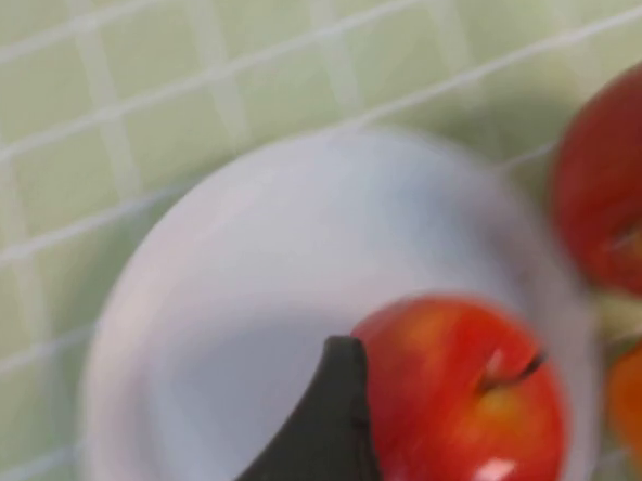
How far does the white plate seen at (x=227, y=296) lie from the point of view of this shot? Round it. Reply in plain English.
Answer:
In this image, the depth of the white plate seen at (x=227, y=296) is roughly 10 in.
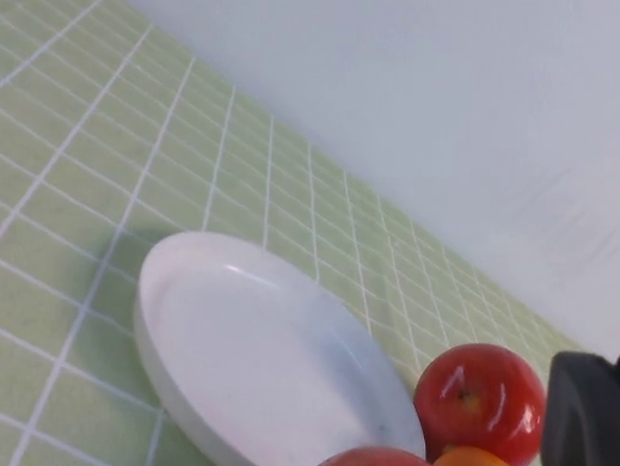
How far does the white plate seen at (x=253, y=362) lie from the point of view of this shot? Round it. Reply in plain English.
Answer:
In this image, the depth of the white plate seen at (x=253, y=362) is roughly 15 in.
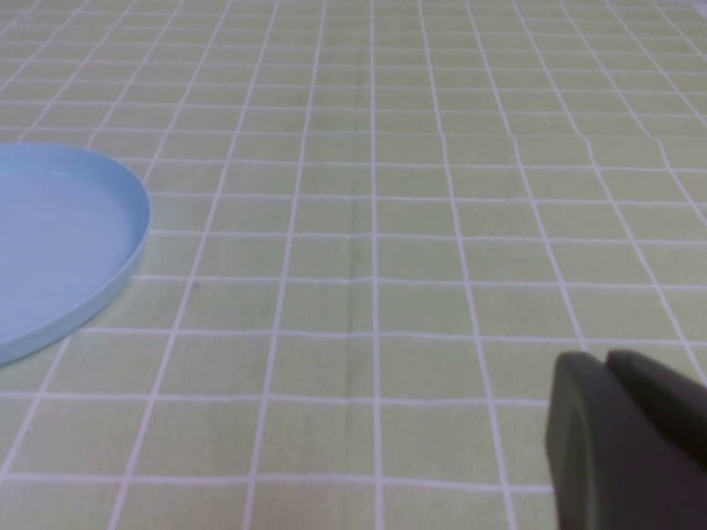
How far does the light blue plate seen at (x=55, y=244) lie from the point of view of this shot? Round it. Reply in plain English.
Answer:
In this image, the depth of the light blue plate seen at (x=55, y=244) is roughly 15 in.
